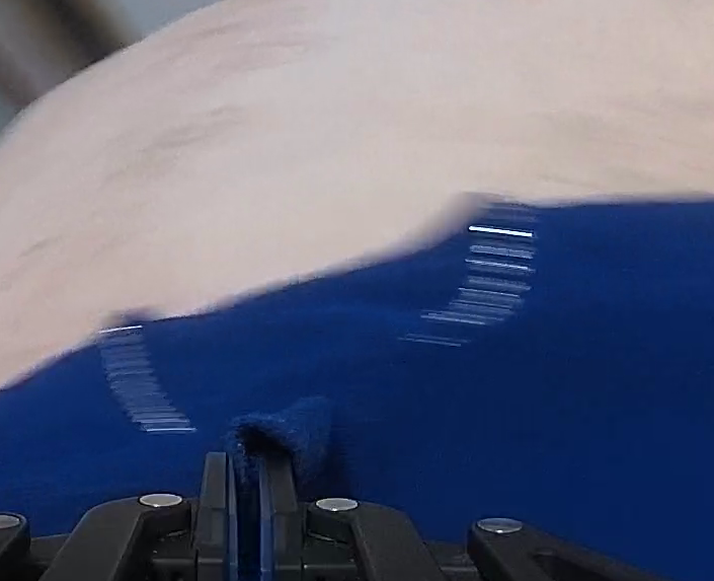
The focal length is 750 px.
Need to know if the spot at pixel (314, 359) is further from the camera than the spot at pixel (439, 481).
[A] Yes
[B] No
A
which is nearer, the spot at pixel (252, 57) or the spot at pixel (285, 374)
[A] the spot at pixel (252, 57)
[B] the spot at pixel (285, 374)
B
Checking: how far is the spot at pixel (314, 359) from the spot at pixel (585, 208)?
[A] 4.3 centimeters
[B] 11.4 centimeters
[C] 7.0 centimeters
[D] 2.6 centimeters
B
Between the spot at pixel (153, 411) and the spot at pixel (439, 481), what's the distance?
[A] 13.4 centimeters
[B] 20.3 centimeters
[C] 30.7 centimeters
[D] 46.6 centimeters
A
